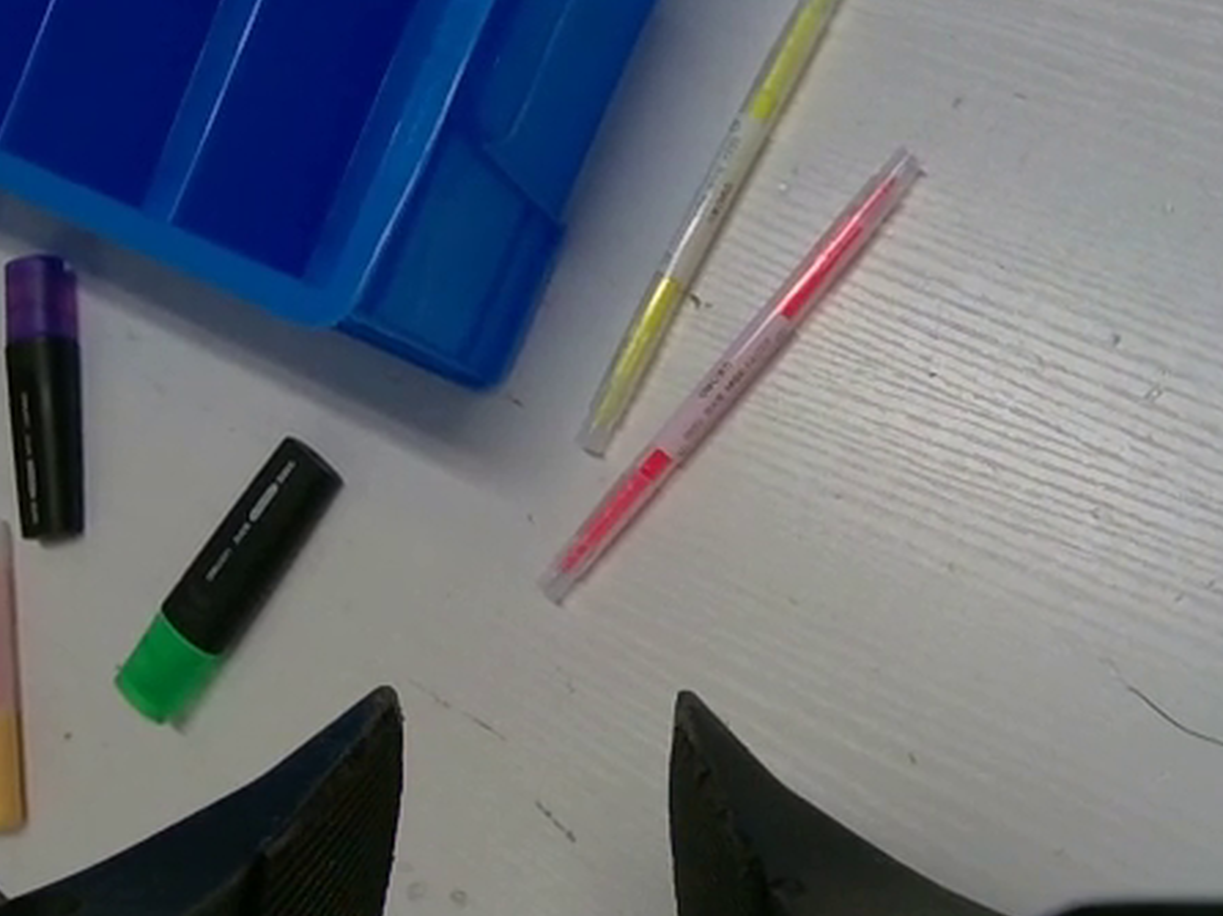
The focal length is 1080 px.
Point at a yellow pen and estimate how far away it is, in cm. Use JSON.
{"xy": [813, 15], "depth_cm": 29.1}
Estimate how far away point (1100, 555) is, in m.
0.258
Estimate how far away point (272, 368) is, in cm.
36.4
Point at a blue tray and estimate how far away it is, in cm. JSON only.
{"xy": [338, 119], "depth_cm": 33.8}
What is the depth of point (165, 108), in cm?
37.7
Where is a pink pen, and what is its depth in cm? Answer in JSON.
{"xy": [837, 250], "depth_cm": 28.2}
